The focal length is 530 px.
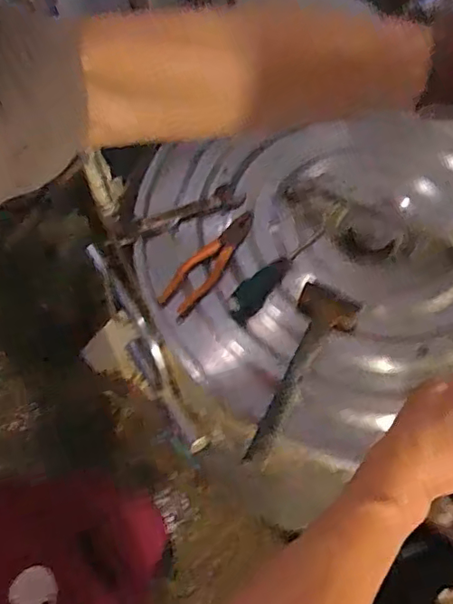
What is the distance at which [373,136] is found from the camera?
2.690ft

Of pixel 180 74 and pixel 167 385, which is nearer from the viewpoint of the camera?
pixel 180 74

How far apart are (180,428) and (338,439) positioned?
0.23 metres

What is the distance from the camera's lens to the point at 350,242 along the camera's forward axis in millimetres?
801

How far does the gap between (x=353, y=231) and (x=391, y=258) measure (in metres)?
0.07

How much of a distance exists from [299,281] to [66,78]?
20.44 inches

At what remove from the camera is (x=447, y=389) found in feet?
1.45

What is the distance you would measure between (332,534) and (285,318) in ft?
1.24

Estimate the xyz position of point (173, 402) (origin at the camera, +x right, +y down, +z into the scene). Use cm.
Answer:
(-7.9, 14.7, 78.9)

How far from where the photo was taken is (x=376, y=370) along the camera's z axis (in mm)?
693

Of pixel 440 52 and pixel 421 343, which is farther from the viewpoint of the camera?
pixel 421 343

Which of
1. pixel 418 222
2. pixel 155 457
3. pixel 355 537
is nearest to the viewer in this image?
pixel 355 537

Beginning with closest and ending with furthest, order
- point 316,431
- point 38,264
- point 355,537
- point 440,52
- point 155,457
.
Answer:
point 440,52
point 355,537
point 316,431
point 38,264
point 155,457

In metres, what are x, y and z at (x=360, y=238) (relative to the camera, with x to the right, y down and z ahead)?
(0.200, -0.096, 0.799)

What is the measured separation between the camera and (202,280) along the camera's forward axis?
75.4 centimetres

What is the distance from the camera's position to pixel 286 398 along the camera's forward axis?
2.098 ft

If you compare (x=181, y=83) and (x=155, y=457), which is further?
(x=155, y=457)

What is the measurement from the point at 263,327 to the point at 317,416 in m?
0.14

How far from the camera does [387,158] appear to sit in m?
0.84

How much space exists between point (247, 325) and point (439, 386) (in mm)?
327

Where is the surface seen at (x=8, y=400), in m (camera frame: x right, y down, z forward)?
(-0.645, 0.288, 1.563)

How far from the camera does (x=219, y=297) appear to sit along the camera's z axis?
738 mm

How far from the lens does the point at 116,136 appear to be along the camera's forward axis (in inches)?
12.80
